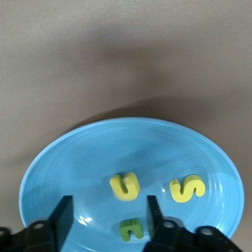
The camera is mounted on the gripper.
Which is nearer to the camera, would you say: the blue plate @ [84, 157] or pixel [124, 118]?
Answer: pixel [124, 118]
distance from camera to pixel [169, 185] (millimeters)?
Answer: 187
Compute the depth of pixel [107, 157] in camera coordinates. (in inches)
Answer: 6.8
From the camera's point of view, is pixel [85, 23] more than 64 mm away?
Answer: yep
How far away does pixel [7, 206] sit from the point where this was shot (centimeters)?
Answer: 20.0
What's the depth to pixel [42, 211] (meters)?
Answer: 0.184
